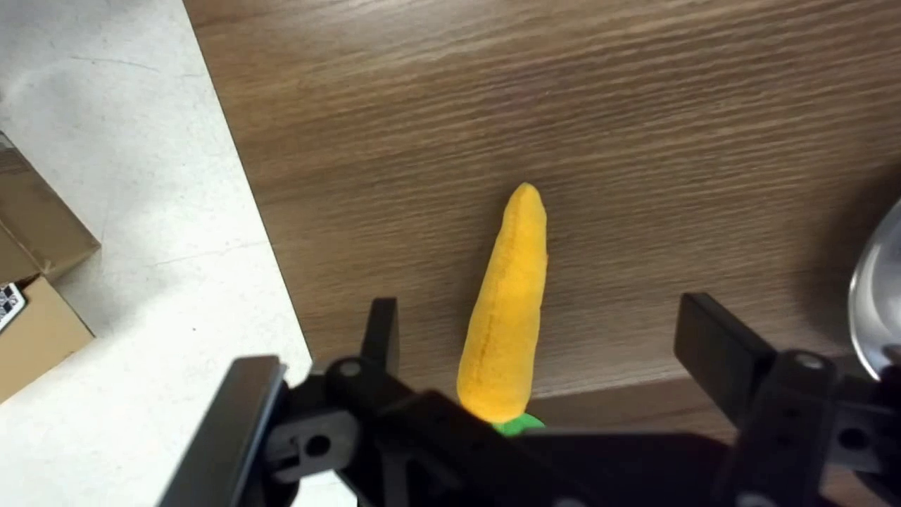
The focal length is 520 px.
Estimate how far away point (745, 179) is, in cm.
22.8
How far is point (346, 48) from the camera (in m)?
0.23
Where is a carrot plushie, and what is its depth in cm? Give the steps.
Pixel: (502, 336)
Edges: (477, 301), (539, 310)
Size in pixels = √((539 - 477)² + (310 - 301)²) = 63 px
Real size ≈ 2.5 cm
Depth = focal length × real size / size in pixels = 520 × 2.5 / 63 = 20.6 cm
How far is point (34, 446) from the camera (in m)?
1.29
